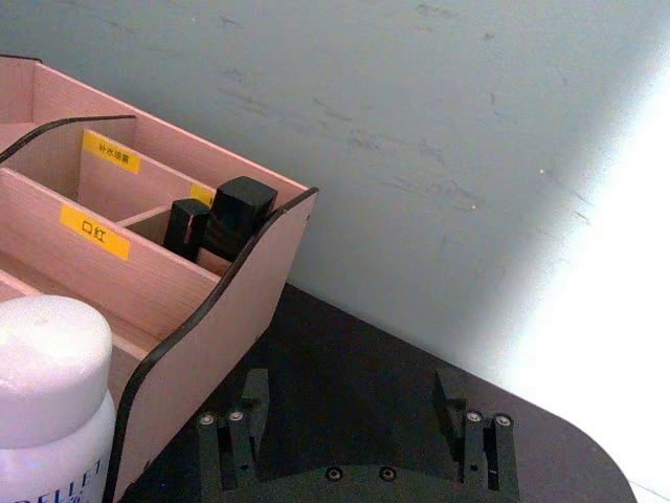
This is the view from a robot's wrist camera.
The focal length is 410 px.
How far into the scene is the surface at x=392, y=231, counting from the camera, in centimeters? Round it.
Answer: About 41 cm.
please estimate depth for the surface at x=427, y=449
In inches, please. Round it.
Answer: Somewhere near 13 in.
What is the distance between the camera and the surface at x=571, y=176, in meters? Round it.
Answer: It's 0.35 m away.
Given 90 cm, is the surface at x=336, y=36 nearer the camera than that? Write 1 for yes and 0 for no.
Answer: 1
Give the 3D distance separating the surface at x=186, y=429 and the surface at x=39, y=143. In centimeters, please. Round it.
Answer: They're about 21 cm apart.
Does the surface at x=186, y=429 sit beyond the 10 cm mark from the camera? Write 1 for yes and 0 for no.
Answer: 1
